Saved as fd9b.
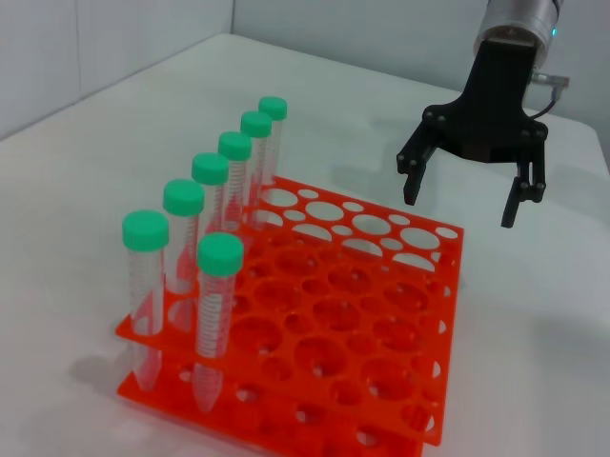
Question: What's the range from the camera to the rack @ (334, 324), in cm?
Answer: about 34.0 cm

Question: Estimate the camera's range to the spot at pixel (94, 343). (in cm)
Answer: about 35.9 cm

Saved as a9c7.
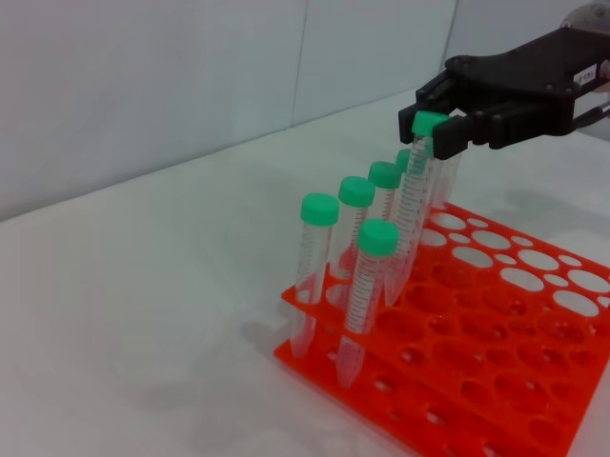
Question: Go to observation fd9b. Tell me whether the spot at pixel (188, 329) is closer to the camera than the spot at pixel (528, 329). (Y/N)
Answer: Y

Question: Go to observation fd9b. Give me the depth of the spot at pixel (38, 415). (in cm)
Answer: about 31.2 cm

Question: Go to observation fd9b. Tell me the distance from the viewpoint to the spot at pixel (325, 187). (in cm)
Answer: about 57.0 cm

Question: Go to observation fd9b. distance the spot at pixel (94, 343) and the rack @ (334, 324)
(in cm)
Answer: about 14.8 cm

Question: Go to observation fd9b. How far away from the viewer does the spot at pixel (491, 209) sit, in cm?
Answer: about 58.7 cm

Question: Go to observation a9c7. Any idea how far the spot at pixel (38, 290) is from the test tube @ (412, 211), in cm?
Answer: about 25.9 cm

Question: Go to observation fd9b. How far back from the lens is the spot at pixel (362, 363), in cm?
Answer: about 30.7 cm

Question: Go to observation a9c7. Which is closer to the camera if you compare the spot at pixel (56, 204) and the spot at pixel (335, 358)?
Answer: the spot at pixel (335, 358)

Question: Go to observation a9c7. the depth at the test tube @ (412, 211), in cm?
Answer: about 36.4 cm

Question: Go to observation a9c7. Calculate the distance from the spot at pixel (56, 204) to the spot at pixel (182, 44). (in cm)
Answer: about 18.5 cm

